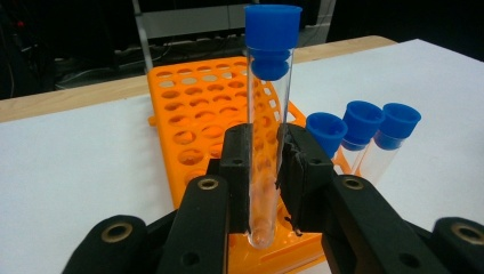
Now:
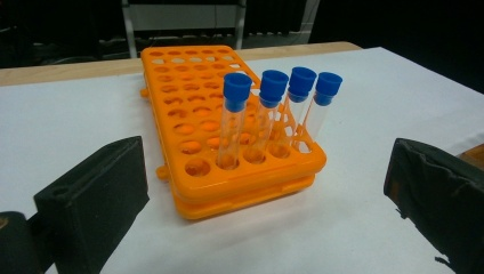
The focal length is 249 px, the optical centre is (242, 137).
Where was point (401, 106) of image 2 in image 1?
[458, 113]
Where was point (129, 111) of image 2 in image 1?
[137, 143]
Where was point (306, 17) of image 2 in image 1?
[324, 9]
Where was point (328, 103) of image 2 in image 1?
[397, 146]
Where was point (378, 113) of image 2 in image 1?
[431, 125]
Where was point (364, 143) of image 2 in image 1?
[421, 168]
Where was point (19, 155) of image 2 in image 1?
[11, 212]
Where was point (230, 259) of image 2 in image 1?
out of view
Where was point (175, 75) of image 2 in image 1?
[186, 101]
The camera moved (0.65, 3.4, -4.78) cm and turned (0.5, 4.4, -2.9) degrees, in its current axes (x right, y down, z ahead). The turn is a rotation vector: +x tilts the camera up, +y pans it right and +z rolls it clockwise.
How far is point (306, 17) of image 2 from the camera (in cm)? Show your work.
In image 1: (324, 9)
Lens distortion: small
Corrected for the turn = (324, 9) rotated by (-0.5, -4.4, 2.9) degrees = (309, 18)
Parallax in x = 309 - 306 = 3 px, too small to triangulate
Depth by eye ≈ 251.1 cm
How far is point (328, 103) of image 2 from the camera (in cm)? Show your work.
In image 1: (397, 146)
Lens distortion: small
Corrected for the turn = (397, 146) rotated by (-0.5, -4.4, 2.9) degrees = (371, 155)
Parallax in y = 155 - 103 = 52 px
Pixels from centre = 155 - 137 = 18 px
Depth = (focal length · move down - pixels from centre · move ahead) / parallax = (249 · 3.4 - 18 · (-4.78)) / 52 = (846.6 - (-86.04)) / 52 = 932.64 / 52 = 17.9 cm
